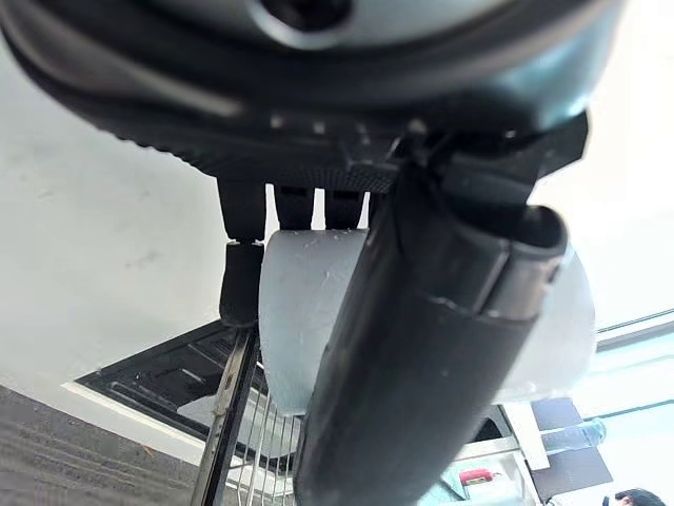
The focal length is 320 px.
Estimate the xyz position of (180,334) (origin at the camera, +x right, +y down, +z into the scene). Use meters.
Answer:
(-0.236, 0.094, 0.440)

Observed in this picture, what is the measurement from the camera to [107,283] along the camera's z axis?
1.216ft

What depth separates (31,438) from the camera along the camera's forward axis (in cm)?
53.9

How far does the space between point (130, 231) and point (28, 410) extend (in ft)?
1.668

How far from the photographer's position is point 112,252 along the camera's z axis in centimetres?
34.0

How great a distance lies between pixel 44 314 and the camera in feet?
1.343

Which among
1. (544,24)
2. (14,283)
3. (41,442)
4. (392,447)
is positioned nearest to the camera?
(544,24)

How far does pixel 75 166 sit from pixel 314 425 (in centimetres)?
32.9

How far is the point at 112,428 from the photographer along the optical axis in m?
0.655

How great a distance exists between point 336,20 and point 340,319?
0.052 m

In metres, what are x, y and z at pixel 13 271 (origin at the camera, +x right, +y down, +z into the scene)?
(-0.386, 0.006, 0.357)

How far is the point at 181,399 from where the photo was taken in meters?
0.570

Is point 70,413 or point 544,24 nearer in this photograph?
point 544,24

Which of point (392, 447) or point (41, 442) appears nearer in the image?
point (392, 447)

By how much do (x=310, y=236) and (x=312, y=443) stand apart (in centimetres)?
6.7

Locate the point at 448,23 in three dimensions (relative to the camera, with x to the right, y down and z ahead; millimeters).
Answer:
(12, -31, 40)

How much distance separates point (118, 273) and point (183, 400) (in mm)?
318

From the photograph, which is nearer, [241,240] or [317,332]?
[317,332]

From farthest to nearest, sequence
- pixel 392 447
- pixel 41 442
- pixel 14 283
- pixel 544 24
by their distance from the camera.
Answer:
pixel 41 442
pixel 14 283
pixel 392 447
pixel 544 24

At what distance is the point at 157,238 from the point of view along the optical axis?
327 mm

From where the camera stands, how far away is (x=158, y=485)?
0.693 metres

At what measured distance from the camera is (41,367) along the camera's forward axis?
496 millimetres
